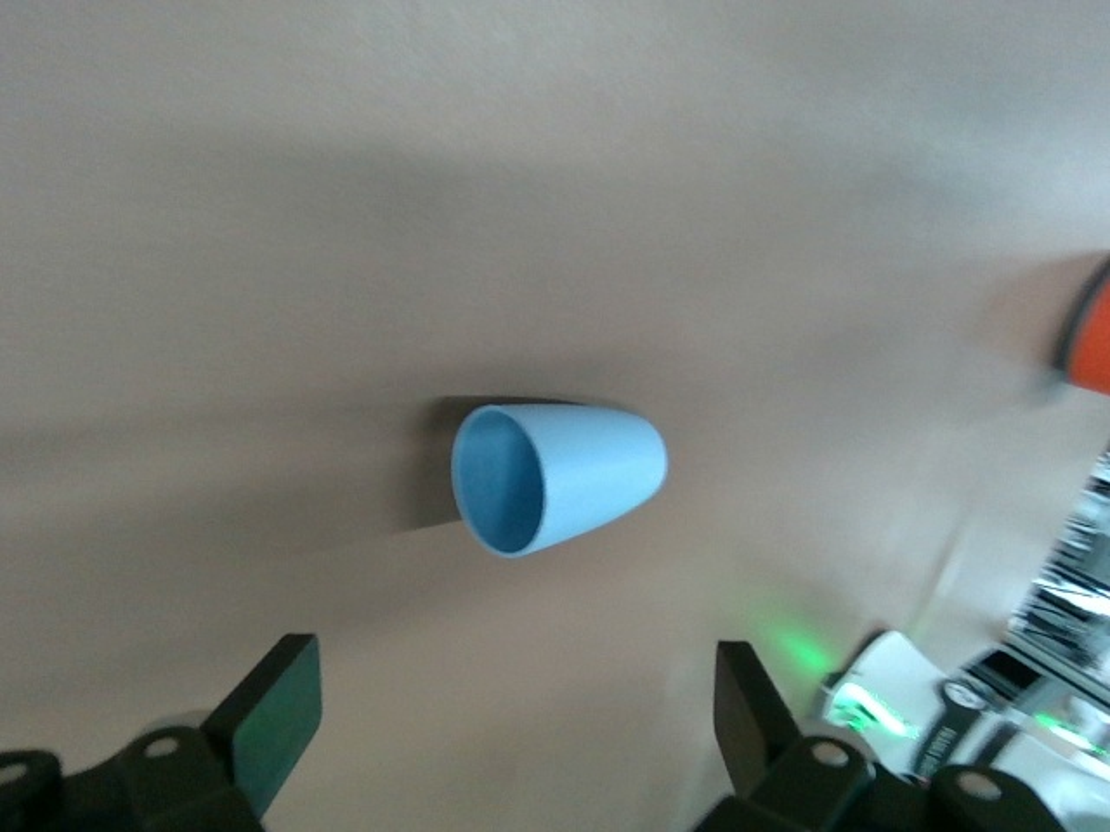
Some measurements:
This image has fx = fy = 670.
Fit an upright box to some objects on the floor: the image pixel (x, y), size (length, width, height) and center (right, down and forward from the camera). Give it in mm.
1. light blue cup: [528, 479]; [113, 69, 77]; [4, 16, 355] mm

